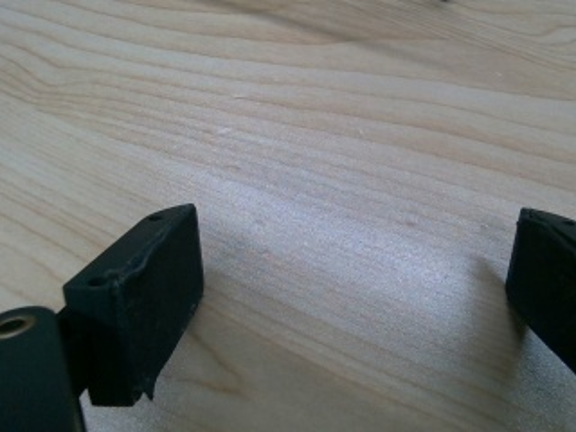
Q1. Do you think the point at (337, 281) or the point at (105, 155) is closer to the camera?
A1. point at (337, 281)

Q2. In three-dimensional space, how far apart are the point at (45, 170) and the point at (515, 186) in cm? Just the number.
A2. 14.1

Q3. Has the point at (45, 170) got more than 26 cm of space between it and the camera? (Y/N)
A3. N

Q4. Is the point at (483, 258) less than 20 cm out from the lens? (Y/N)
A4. Y

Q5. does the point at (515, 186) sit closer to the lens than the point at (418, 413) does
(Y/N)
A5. N

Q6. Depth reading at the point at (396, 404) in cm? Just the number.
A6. 8.7

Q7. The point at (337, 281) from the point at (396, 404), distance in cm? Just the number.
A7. 3.2

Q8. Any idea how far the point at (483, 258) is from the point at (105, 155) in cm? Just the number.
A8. 11.5

